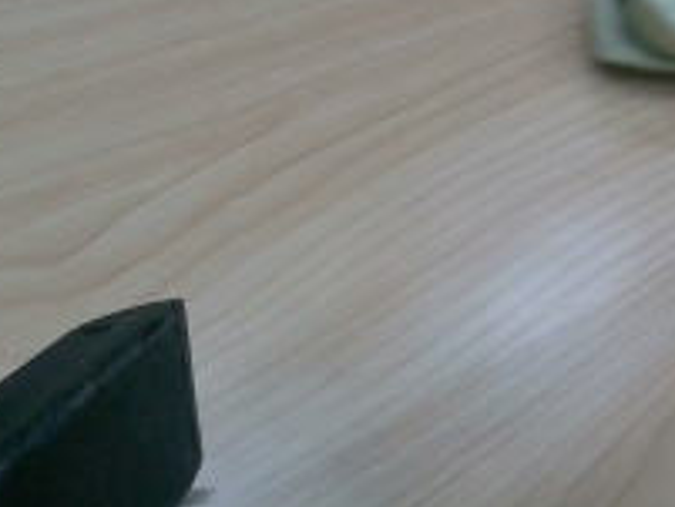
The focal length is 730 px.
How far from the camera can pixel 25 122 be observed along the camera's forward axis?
0.20 metres

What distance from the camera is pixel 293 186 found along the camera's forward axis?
7.27 inches

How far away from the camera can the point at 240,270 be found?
16.9 centimetres

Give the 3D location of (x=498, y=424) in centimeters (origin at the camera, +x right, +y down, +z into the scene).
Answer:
(3.2, 3.4, 14.1)

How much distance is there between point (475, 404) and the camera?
144 millimetres

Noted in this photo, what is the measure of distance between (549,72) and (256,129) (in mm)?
84

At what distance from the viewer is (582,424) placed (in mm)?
139

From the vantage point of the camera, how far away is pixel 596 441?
0.447ft

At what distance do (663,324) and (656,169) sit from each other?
4.9 centimetres

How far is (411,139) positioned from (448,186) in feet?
0.06

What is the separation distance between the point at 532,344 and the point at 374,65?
0.10 meters

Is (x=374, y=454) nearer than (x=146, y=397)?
No

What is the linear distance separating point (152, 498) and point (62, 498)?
0.01 m

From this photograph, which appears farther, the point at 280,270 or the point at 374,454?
the point at 280,270

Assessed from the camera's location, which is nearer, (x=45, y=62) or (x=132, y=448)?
(x=132, y=448)

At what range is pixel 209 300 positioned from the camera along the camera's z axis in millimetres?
165

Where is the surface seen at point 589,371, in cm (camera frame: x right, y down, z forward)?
(5.3, 2.5, 14.6)

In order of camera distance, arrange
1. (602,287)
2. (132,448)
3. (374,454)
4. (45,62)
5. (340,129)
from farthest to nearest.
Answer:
(45,62)
(340,129)
(602,287)
(374,454)
(132,448)

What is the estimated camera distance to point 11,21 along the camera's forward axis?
23.1 cm

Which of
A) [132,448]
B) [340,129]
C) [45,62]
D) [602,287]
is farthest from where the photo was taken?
[45,62]

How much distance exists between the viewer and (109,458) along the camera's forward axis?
0.07 meters

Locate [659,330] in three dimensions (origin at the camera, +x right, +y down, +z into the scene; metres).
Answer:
(0.071, 0.017, 0.151)
